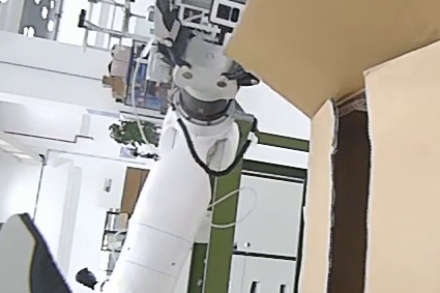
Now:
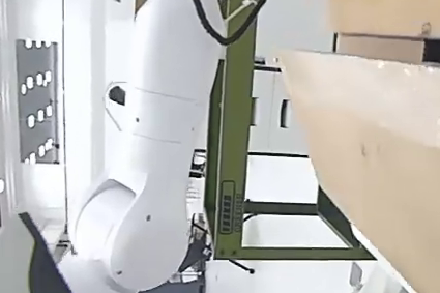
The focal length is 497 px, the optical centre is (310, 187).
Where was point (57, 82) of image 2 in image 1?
hidden
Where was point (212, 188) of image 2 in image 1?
out of view
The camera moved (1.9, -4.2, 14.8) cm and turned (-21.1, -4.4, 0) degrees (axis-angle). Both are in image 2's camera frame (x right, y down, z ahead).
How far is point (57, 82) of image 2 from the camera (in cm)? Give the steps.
Match in image 1: hidden, so can't triangulate
Depth ≈ 669.0 cm
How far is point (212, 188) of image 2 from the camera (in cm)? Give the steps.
Match in image 1: out of view, so can't triangulate
Depth ≈ 99.7 cm
